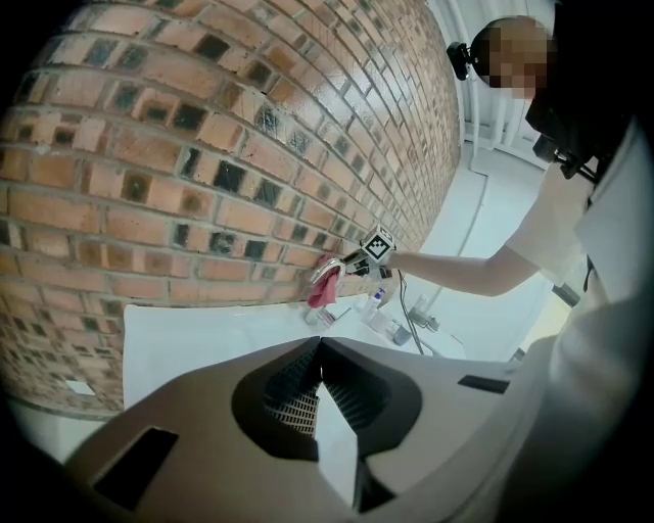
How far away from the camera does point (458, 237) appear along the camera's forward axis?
1.238m

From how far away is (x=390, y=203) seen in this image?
605 millimetres

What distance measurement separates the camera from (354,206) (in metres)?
0.462

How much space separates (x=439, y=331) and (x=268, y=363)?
63.78 inches

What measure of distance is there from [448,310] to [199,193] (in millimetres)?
1858

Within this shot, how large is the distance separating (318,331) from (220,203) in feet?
1.531

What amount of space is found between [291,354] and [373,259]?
378 millimetres

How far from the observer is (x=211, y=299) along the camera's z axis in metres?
0.302

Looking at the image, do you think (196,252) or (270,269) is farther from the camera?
(270,269)

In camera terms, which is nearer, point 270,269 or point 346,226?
point 270,269

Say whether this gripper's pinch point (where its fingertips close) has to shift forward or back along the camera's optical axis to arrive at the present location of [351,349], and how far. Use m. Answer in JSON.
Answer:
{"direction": "back", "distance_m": 0.028}

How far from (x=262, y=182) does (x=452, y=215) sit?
1773 mm

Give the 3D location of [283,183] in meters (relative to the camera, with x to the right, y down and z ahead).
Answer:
(-0.083, -0.154, 0.287)

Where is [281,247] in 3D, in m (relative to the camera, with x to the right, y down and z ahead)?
(-0.105, -0.028, 0.366)

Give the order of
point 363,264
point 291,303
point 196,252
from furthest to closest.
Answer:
point 291,303, point 363,264, point 196,252

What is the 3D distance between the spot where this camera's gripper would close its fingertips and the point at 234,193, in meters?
0.270

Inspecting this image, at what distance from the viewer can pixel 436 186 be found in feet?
3.109

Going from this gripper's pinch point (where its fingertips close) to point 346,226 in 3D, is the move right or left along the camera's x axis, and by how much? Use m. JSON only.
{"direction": "right", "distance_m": 0.064}

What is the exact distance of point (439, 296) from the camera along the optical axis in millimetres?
1299

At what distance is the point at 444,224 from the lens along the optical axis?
4.356ft

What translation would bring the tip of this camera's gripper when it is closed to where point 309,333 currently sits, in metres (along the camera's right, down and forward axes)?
(-0.059, 0.188, 0.359)

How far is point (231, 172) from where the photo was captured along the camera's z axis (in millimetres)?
215

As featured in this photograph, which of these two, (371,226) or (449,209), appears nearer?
(371,226)

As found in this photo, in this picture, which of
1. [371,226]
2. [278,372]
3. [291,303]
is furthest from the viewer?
[371,226]

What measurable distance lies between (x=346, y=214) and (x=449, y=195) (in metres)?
1.586

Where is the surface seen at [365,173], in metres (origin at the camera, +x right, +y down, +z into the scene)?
(0.121, -0.258, 0.417)

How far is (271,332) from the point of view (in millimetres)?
385
